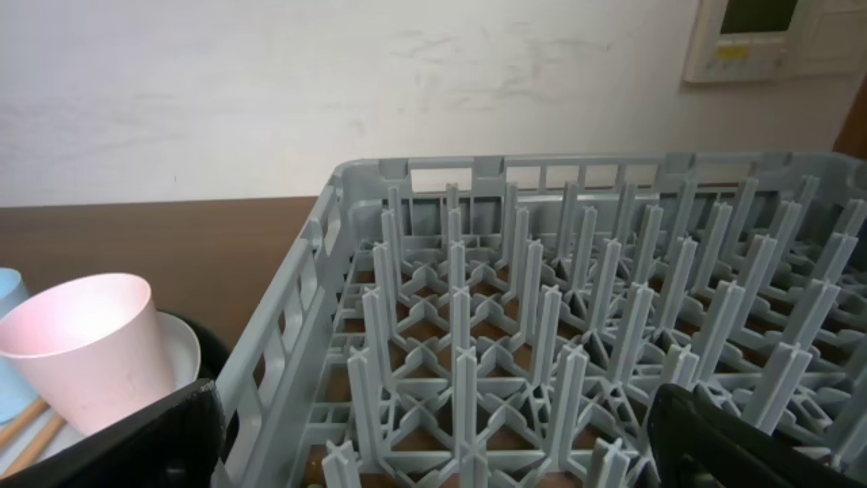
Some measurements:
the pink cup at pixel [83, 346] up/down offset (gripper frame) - 75 millimeters down
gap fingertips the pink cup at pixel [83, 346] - 231 millimeters
